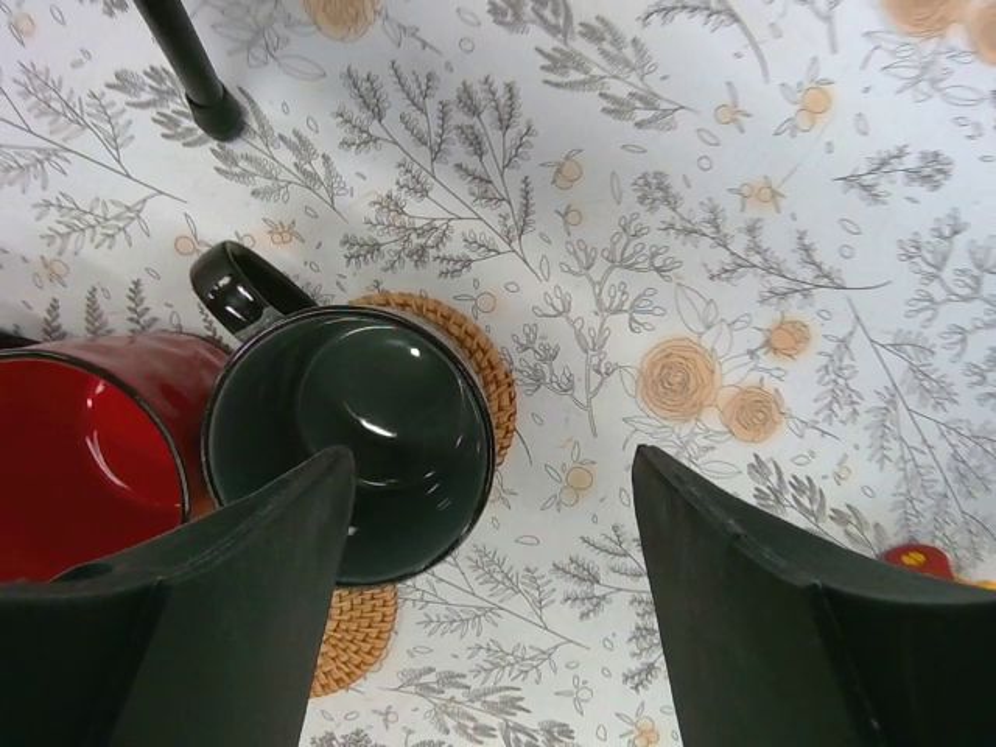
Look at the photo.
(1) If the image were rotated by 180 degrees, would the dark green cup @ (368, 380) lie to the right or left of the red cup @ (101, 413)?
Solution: Left.
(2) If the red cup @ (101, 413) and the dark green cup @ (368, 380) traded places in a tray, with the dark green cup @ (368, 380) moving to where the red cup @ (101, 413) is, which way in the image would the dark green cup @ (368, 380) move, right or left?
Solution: Left.
